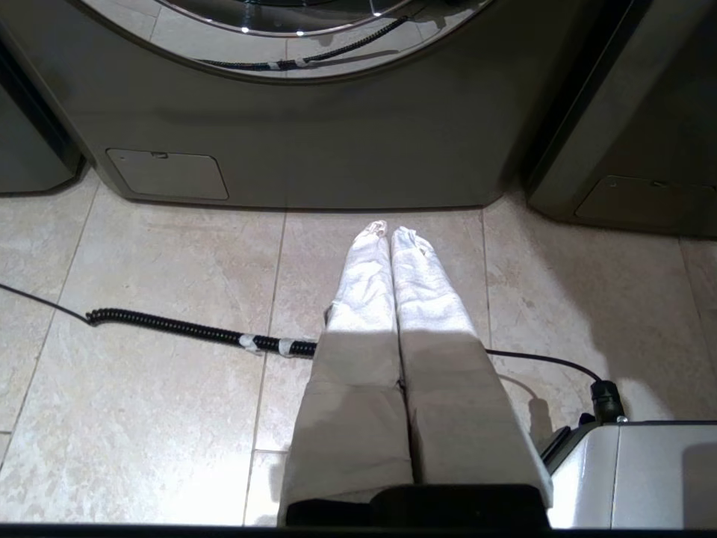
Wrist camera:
Range to point <114, 267>? In centimetres, please.
Point <114, 267> sits about 78.0 cm away.
Work out how far point <132, 430> is from the camera's viewpoint. In centimetres, please.
It's about 67.5 cm away.
Of point <429, 32> and point <627, 190>, which one is farther from the camera?
I'd go with point <627, 190>.
What's the depth of the tiled floor at <127, 388> in this frame? In centimetres, please.
About 70.1 cm from the camera.
How far apart are point <429, 32> and the tiled floor at <127, 388> in real space, point to point? In centimetres, please.
It comes to 61.1 cm.
